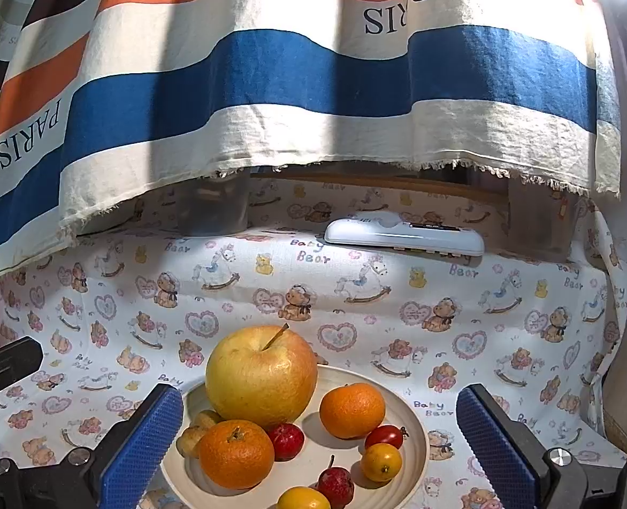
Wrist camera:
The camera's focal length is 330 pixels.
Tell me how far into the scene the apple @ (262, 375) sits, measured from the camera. About 21.0 cm from the camera.
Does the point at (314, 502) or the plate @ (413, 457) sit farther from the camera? The plate @ (413, 457) is further.
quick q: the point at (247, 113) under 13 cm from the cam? No.
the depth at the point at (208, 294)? Depth: 29.5 cm.
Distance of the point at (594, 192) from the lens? Estimated at 19.1 cm.
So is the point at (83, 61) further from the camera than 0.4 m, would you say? No.
